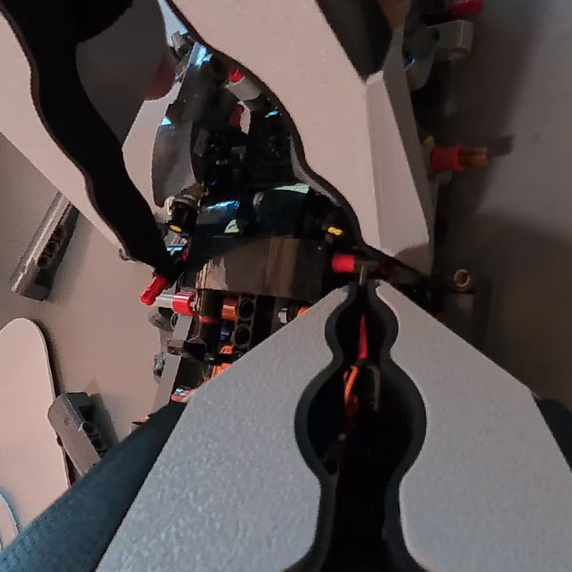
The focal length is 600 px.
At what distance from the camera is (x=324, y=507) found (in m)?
0.074

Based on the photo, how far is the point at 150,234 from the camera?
0.193m

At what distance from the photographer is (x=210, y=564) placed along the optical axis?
0.068 metres

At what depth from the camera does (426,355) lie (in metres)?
0.102

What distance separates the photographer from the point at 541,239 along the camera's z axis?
0.517ft

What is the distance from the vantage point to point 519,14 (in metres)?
0.175

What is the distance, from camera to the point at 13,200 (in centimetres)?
36.4

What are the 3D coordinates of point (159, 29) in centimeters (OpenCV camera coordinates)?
(-3.4, -7.3, 19.1)

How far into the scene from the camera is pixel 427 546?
6.7cm

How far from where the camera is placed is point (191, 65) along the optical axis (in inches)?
7.68
